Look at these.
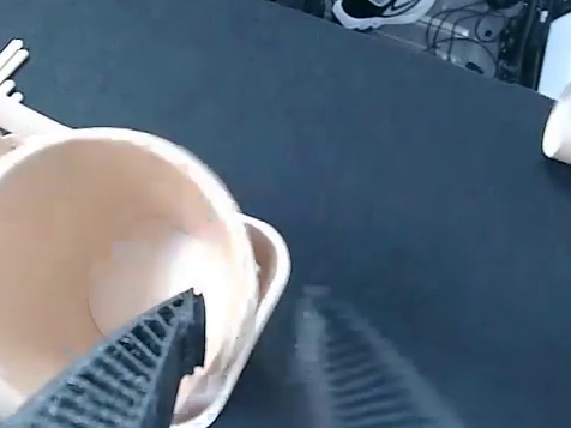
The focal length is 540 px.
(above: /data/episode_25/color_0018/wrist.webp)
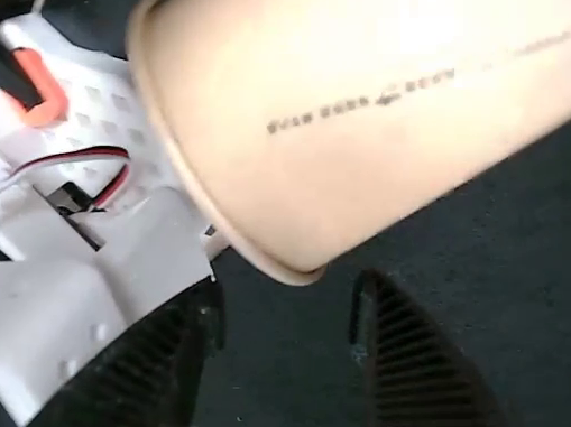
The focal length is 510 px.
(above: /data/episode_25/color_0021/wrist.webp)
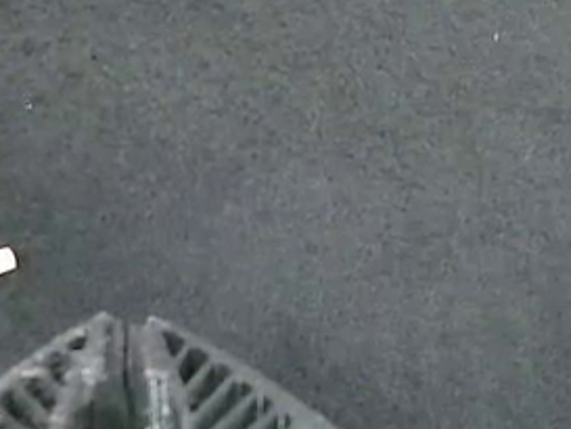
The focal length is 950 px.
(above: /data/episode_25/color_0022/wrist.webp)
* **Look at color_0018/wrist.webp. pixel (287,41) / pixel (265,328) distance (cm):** 21
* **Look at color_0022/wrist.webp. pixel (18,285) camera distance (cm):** 18
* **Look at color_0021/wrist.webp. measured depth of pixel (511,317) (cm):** 18
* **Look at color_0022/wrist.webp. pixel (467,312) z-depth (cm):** 20
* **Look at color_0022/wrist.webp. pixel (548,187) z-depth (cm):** 22
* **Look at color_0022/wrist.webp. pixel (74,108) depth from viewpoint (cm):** 20
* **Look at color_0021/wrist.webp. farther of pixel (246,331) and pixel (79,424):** pixel (246,331)
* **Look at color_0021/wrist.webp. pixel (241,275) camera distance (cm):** 19
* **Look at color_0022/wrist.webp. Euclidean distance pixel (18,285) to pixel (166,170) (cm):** 4
